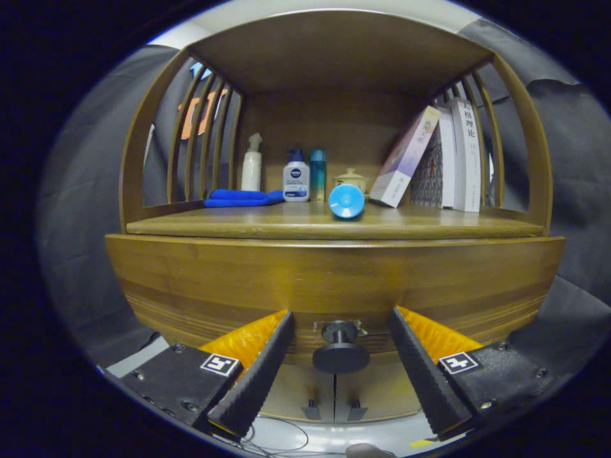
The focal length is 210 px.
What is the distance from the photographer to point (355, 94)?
0.429 m

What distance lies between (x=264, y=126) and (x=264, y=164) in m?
0.125

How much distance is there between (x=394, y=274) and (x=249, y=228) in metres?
0.116

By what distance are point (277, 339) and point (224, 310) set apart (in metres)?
0.073

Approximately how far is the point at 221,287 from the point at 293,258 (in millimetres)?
70

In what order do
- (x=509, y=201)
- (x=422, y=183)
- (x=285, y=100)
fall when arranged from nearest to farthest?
(x=422, y=183), (x=285, y=100), (x=509, y=201)

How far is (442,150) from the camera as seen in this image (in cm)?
28.9

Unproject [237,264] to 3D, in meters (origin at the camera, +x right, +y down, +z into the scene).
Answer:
(-0.052, 0.030, 0.146)

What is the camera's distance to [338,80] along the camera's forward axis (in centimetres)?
38.2

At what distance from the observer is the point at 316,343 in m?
0.152

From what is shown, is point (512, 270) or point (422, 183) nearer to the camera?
point (512, 270)

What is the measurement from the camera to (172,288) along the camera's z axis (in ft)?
0.533

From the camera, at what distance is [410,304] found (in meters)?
0.137

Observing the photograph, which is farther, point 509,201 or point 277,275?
point 509,201

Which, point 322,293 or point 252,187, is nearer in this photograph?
point 322,293

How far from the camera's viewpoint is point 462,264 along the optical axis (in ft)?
0.410

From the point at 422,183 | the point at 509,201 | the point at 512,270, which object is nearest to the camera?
the point at 512,270

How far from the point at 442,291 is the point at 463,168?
282mm

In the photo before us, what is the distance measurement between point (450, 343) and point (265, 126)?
1.930 feet

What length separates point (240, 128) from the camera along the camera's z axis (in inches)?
18.76

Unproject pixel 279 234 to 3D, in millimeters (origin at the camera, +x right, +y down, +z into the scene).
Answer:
(-19, 5, 152)

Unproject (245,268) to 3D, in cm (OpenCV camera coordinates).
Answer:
(-4.6, 3.3, 14.6)

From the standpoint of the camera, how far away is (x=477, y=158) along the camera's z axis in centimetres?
24.6
